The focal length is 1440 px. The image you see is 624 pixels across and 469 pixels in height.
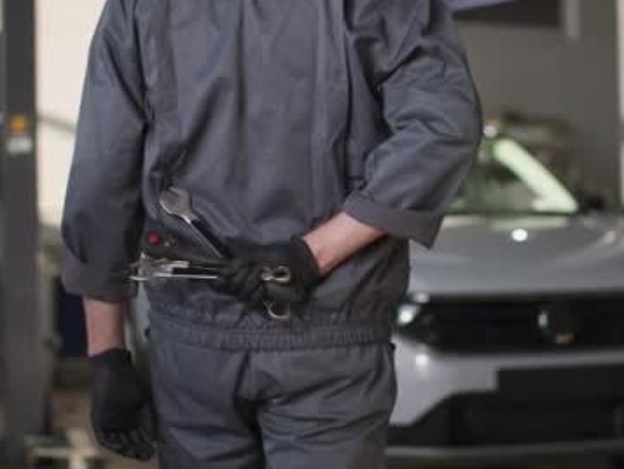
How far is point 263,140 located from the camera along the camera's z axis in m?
2.05

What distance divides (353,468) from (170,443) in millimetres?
283

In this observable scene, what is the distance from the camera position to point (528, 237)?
5.26 meters

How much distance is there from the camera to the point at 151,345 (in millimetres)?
2192

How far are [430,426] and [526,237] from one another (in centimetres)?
99

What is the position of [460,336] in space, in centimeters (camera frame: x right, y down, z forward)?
(49, 34, 472)

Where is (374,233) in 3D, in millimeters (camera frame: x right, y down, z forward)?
(88, -1, 2012)

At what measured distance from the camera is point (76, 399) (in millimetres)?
8921

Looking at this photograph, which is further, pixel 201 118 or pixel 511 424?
pixel 511 424

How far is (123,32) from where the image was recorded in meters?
2.12

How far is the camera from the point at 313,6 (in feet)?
6.75

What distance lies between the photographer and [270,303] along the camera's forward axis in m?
2.01

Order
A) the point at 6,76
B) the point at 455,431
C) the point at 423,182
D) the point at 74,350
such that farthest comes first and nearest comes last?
the point at 74,350 > the point at 6,76 > the point at 455,431 > the point at 423,182

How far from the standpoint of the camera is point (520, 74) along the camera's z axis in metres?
14.8

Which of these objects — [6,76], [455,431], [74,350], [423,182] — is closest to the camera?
[423,182]

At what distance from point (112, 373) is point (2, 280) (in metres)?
4.28

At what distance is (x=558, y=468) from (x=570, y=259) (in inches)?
50.6

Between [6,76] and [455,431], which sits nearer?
[455,431]

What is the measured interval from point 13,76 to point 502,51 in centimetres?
917

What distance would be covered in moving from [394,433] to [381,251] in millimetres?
2610

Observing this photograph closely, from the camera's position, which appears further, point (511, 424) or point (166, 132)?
point (511, 424)

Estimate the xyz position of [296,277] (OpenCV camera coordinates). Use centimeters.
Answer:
(-2, 6, 197)

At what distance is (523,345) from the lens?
472cm
